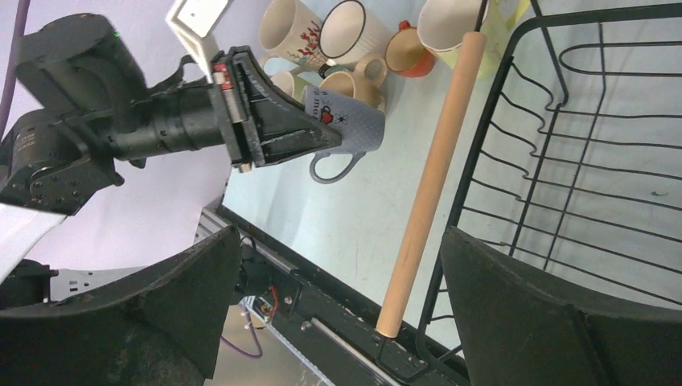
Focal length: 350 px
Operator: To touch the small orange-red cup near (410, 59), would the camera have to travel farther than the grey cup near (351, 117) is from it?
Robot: Yes
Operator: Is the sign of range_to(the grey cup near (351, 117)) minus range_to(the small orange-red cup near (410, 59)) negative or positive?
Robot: Negative
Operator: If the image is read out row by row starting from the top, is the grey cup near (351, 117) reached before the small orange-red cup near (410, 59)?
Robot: No
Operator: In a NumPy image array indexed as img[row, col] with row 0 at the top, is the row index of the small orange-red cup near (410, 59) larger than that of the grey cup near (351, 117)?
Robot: No
